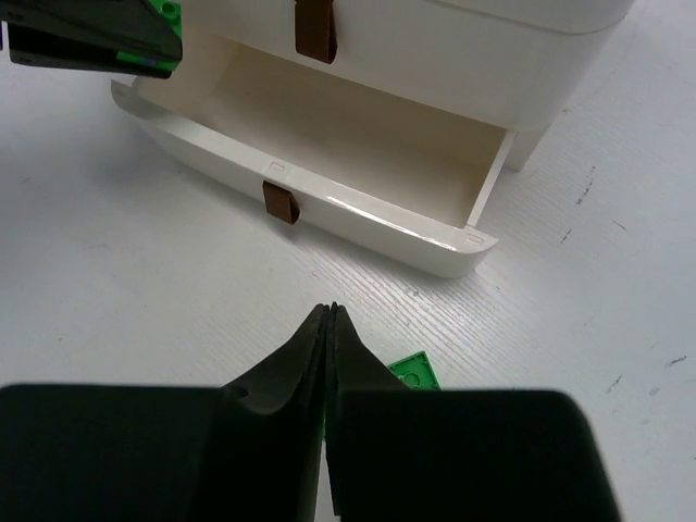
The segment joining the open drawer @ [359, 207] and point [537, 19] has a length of 12.3 centimeters.
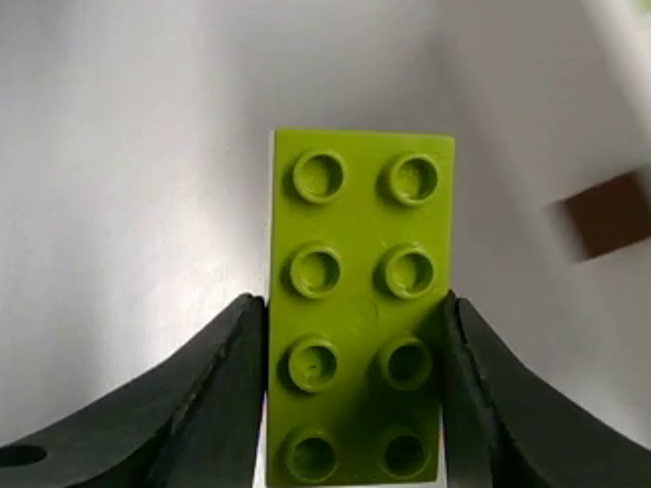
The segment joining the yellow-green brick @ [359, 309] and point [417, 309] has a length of 1.0 centimeters.
